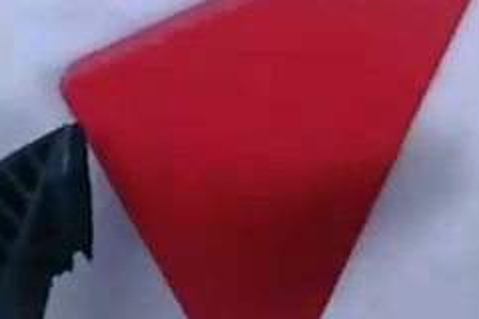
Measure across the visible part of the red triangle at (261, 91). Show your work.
True span ≈ 4.1 cm
Opposite edges: (135, 32), (397, 155)
Span in the image = sqrt((397 - 135)^2 + (155 - 32)^2) = 289 px
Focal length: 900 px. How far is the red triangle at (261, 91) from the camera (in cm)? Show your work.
Depth = focal length * true span / span in the image = 900 * 4.1 / 289 = 12.8 cm
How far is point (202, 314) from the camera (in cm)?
13.7
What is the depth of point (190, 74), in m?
0.12
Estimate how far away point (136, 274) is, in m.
0.15
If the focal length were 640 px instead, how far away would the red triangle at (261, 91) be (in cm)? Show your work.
Depth = focal length * true span / span in the image = 640 * 4.1 / 289 = 9.1 cm
